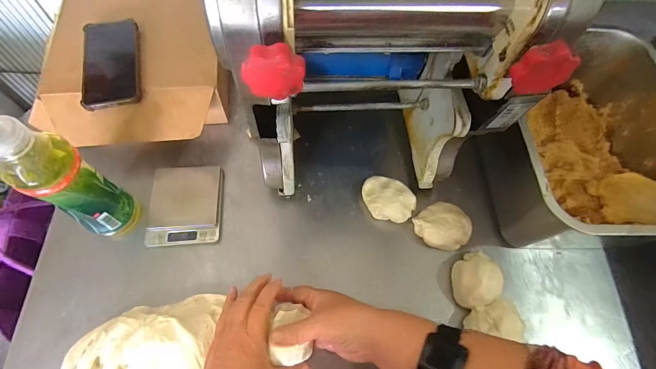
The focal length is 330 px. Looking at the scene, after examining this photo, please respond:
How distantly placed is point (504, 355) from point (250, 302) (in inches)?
9.88

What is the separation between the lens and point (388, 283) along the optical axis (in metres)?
0.48

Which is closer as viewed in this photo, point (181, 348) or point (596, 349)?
point (181, 348)

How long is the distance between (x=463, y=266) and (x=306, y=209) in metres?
0.25

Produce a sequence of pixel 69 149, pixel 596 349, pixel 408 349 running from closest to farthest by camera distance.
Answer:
pixel 408 349 → pixel 69 149 → pixel 596 349

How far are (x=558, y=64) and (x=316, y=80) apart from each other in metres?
0.29

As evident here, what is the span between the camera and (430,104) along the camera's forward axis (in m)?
0.46

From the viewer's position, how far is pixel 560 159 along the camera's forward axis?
51.5 centimetres

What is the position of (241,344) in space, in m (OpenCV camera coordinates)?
(-0.089, 0.166, 0.340)

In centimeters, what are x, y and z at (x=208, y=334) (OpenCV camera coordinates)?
(-14.1, 17.6, 38.8)

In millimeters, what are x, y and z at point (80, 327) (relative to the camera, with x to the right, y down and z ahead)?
(-329, 190, 438)

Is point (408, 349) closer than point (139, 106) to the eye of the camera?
Yes

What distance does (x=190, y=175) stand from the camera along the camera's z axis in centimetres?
51.4

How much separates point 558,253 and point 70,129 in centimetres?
75.8

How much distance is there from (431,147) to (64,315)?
549 mm

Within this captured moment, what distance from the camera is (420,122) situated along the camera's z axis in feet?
1.63

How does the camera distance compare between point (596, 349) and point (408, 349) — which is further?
point (596, 349)

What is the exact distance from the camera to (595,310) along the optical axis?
1.549ft

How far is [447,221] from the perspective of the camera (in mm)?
487

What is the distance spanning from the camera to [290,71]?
231 millimetres

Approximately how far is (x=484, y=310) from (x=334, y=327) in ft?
0.76

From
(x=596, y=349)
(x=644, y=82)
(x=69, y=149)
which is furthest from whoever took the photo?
(x=644, y=82)

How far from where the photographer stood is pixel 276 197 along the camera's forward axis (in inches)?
20.74
